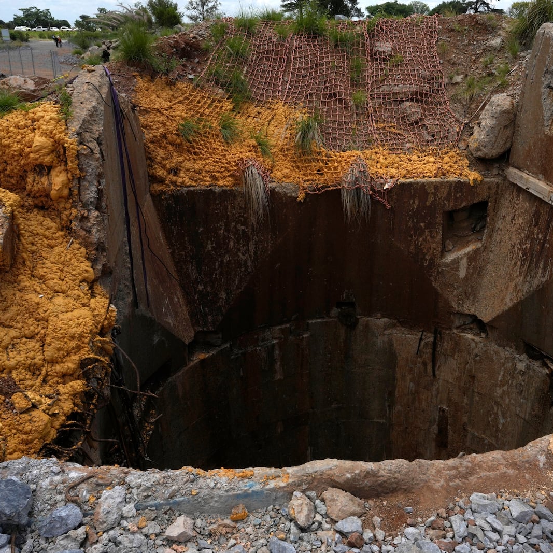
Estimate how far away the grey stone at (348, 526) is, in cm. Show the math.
Endpoints: (334, 526), (362, 526)
True span ~ 12.3 cm
Span in pixels = 362 - 334 = 28 px
Focal length ~ 530 px
Depth = focal length * true span / span in pixels = 530 * 12.3 / 28 = 232.8 cm
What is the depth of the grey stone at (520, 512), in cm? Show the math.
Endpoints: (509, 502), (531, 517)
True span ~ 12.2 cm
Span in pixels = sqrt((531 - 509)**2 + (517 - 502)**2) = 27 px
Depth = focal length * true span / span in pixels = 530 * 12.2 / 27 = 239.5 cm
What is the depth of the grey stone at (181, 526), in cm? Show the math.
Endpoints: (165, 532), (193, 532)
True span ~ 12.0 cm
Span in pixels = 193 - 165 = 28 px
Depth = focal length * true span / span in pixels = 530 * 12.0 / 28 = 227.1 cm
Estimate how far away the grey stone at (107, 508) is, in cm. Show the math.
Endpoints: (116, 486), (102, 531)
True span ~ 20.3 cm
Span in pixels = sqrt((116 - 102)**2 + (531 - 486)**2) = 47 px
Depth = focal length * true span / span in pixels = 530 * 20.3 / 47 = 228.9 cm
